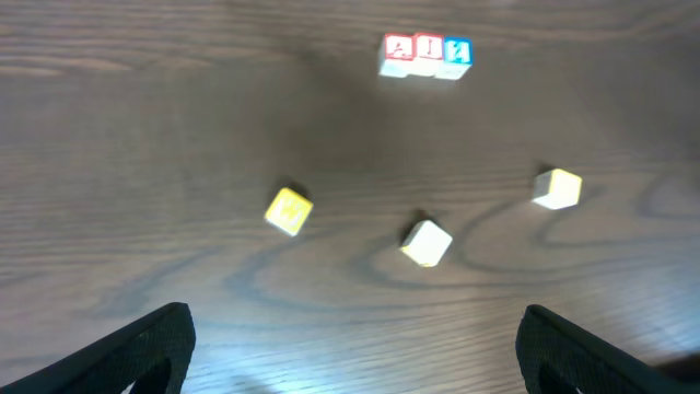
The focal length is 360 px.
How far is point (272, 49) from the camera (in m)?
0.36
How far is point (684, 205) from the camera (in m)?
0.41
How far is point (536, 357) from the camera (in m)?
0.09
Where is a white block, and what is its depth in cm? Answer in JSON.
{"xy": [558, 184], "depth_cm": 35.2}
